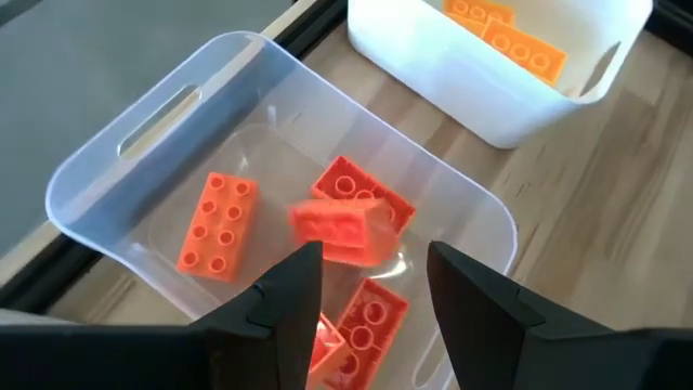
In this image, is the orange block @ 210,259 less than 3.2 inches from the tips of the fingers? Write 1 for yes and 0 for no.
0

How far does the white bin @ 487,92 sit to either side of the jaws, in inches? Round it. Just the number. Positive means right.
+3

how far till the fingertips are even with the red block @ 348,223
Report lengths in inches. Round it. Just the number.
3

am I lined up on the red-orange block @ 371,320 to within 2 inches
Write 1 for yes and 0 for no.
0

If the gripper moves 5 inches in the direction it points, is it still short of the white bin @ 487,92, or not? Write 1 for yes and 0 for no.
1

What distance along the pointing axis separates the jaws from the red-orange block @ 371,320, in inches? Round it. Just the number.
3

You're trying to reach the red block @ 348,223. Move left or right?
left

